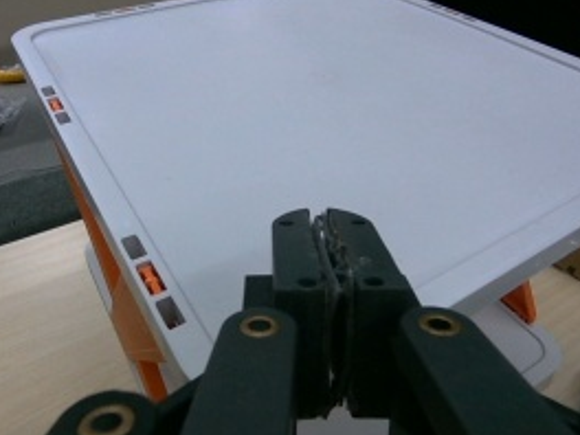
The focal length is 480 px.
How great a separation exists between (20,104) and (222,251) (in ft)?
6.344

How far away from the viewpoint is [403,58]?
0.242 m

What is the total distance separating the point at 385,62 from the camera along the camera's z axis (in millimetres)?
237

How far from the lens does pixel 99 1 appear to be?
1.293 metres

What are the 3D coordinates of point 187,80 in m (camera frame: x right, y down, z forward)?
(-0.047, -0.063, 0.217)

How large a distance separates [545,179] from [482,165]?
2.2cm

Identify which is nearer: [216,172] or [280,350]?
[280,350]

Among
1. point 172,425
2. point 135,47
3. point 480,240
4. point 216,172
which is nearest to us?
point 172,425

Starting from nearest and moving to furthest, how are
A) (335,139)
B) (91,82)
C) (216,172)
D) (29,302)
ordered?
(216,172)
(335,139)
(91,82)
(29,302)

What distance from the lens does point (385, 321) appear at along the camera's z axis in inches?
3.01

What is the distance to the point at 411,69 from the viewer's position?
0.763ft

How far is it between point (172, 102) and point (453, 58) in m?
0.144

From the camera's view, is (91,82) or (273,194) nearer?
(273,194)

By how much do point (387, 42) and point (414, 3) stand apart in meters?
0.069

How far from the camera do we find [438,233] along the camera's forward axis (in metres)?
0.147

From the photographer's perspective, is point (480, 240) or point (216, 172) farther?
point (216, 172)

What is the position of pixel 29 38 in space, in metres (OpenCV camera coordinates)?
(-0.136, -0.094, 0.245)

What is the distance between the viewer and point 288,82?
0.218 metres

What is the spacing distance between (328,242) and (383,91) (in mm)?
140

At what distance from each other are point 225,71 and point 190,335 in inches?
5.83

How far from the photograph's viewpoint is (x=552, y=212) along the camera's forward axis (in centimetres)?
15.1

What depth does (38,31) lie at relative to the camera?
0.253m

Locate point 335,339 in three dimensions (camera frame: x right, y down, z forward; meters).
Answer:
(0.008, 0.020, 0.080)
